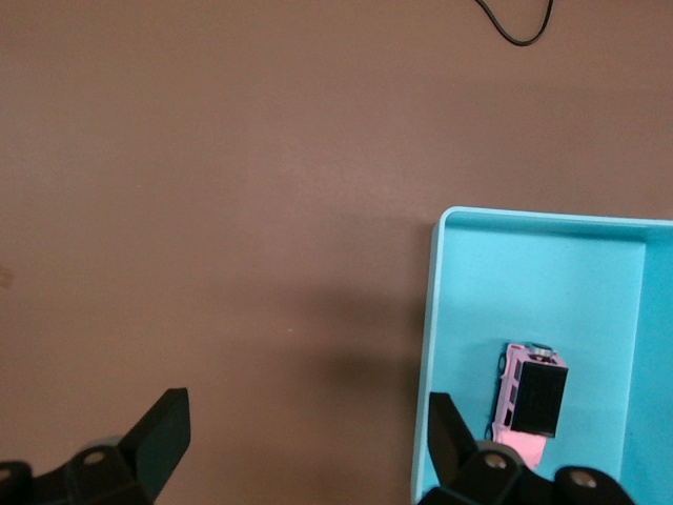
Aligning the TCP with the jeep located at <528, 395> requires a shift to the right.
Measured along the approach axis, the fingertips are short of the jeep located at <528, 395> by 21.0 centimetres.
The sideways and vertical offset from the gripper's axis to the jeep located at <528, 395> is 19.3 centimetres right and 10.0 centimetres down.
